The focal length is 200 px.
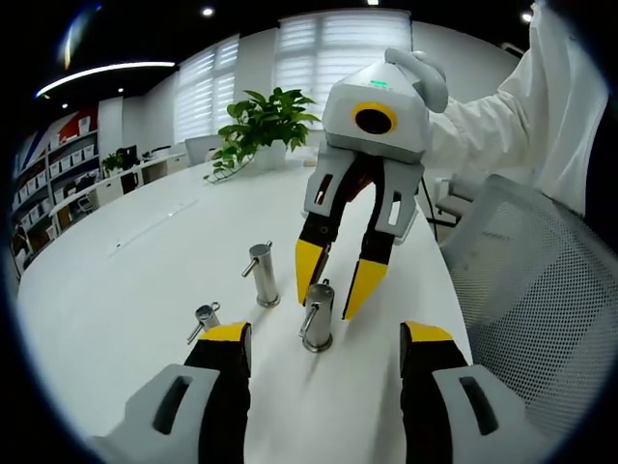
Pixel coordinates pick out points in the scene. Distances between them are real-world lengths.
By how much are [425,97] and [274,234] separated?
0.287 m

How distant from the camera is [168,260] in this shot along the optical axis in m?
0.246

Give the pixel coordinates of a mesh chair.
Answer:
(521,262)

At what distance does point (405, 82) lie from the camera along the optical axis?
0.087 m

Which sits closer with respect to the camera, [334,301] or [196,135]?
[334,301]

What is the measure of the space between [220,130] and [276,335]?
829 millimetres

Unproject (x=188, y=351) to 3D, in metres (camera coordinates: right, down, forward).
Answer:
(-0.122, 0.105, 0.135)

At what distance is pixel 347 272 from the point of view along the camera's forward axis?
0.838 feet

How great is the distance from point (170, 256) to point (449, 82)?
2.706 m

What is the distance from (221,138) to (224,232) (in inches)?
61.82

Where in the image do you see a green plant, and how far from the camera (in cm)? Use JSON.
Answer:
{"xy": [260, 122], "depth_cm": 65.8}

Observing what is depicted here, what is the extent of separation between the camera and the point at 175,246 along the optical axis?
0.921ft

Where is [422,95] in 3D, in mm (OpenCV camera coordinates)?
(64, -90, 97)

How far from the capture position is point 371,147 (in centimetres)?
13.6

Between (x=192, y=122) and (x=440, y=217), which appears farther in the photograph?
(x=192, y=122)

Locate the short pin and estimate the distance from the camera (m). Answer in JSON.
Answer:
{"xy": [203, 318], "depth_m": 0.106}

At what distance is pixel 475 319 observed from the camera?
19.6 centimetres

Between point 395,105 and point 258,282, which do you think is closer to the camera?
point 395,105

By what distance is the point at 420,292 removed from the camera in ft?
0.728

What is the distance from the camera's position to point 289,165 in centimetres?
89.1
